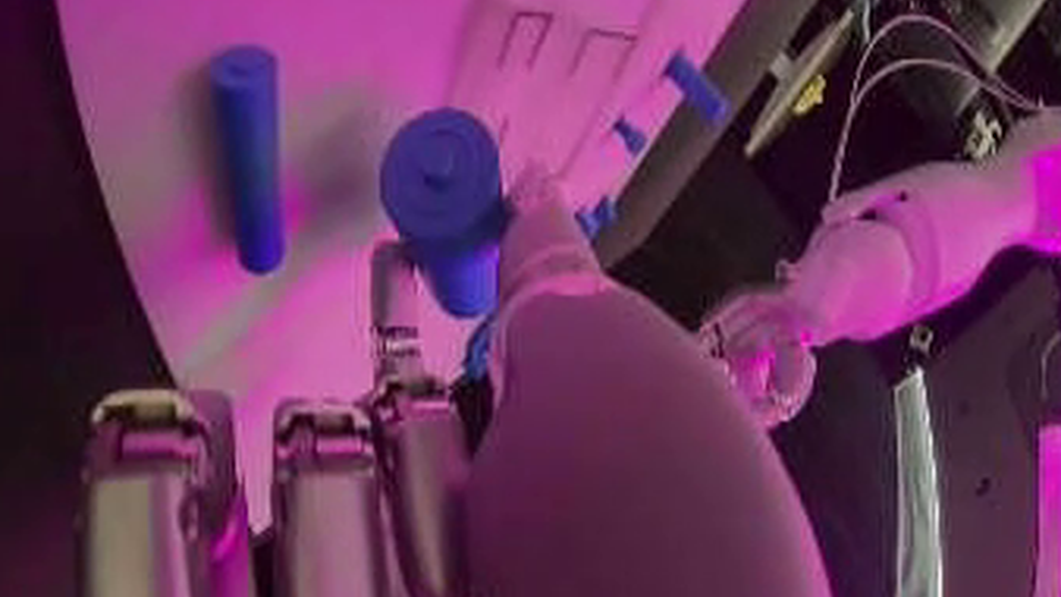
- camera range to the blue peg: 3.0in
- the blue peg end-to-end length: 1.9in
